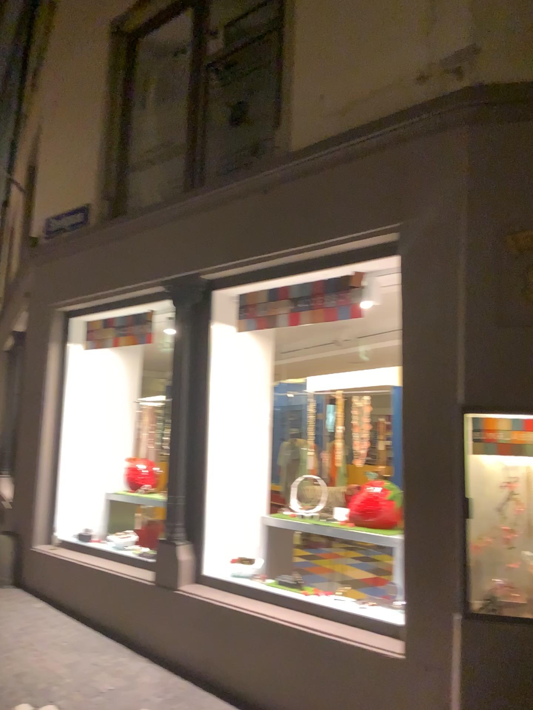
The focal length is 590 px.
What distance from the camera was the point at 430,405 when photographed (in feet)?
10.1

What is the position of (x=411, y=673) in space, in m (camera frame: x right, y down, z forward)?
(0.73, 1.63, 2.95)

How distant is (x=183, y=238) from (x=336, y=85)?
1574 mm

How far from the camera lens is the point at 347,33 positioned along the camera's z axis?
3.72m

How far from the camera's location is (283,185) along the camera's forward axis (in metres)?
3.91

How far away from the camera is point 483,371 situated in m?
2.87

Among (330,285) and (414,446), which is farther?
(330,285)

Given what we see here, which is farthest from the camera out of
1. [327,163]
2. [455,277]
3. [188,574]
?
[188,574]

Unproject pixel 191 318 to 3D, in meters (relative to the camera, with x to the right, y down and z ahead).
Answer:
(-0.57, -0.22, 4.55)

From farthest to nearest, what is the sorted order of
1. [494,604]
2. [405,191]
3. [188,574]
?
[188,574] → [405,191] → [494,604]

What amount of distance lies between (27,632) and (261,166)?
383 cm

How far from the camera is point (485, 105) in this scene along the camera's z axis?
3092 millimetres

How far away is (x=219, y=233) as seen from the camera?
4.28 meters

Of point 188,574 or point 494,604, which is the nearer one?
point 494,604

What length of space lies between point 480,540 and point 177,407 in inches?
95.4

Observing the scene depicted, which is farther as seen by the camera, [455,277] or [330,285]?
[330,285]

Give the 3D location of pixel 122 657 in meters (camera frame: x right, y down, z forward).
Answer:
(-1.00, 2.16, 4.11)

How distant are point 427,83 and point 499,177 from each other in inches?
28.5

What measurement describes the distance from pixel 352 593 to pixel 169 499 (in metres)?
1.56

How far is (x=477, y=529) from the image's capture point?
2.85 m

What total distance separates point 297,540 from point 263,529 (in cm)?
37

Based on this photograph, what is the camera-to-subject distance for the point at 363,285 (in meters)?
3.81

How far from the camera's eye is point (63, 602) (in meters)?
4.97
